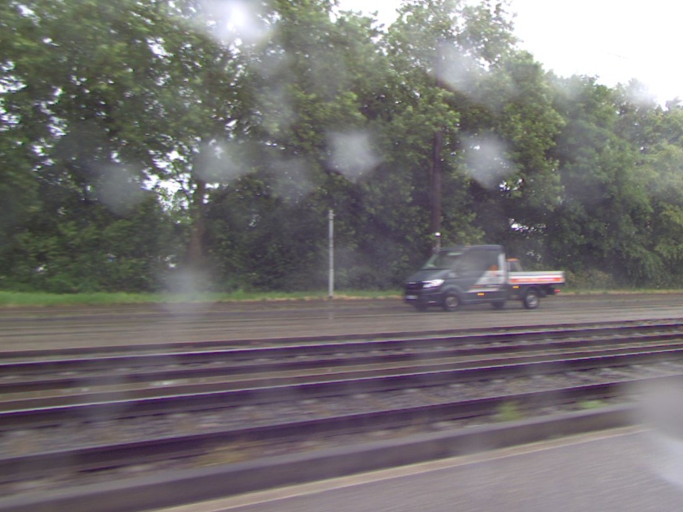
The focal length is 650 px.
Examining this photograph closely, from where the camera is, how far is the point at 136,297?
2334 centimetres

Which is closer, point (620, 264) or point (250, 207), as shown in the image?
point (250, 207)

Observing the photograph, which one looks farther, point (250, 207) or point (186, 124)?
point (250, 207)

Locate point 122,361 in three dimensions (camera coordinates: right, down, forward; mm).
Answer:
(-3018, 1404, 9122)

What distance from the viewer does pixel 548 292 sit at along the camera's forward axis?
2397 centimetres

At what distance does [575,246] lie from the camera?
34.4 m

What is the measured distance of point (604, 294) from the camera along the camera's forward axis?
99.6 ft

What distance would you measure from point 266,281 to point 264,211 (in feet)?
9.92

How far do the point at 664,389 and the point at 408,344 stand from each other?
4.60 meters

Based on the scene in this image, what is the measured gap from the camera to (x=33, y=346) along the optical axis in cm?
1062

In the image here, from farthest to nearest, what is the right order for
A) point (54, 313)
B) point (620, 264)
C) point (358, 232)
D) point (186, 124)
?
point (620, 264) → point (358, 232) → point (186, 124) → point (54, 313)

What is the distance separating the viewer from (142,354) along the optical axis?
9.24 m

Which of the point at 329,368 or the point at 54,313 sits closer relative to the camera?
the point at 329,368

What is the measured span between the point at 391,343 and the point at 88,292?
591 inches

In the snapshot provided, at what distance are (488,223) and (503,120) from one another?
7650mm

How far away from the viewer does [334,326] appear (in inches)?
554

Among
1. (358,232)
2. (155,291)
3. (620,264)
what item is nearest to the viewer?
(155,291)

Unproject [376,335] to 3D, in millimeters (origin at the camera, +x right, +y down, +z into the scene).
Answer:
(651, 1402, 11943)

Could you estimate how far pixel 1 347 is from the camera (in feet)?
34.7

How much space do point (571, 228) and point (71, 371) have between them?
29151 mm

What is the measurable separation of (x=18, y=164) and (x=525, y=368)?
20.2m

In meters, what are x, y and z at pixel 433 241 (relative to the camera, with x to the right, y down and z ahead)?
(4.34, -0.65, 30.44)

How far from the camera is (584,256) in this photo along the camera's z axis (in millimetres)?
37469
